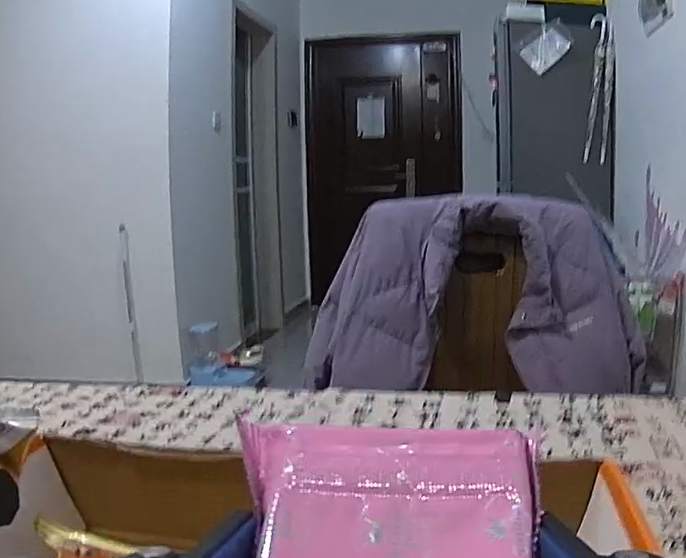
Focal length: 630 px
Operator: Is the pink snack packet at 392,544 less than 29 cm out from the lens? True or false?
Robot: true
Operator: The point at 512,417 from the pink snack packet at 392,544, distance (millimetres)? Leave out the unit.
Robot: 441
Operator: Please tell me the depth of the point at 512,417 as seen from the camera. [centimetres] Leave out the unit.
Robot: 53.3
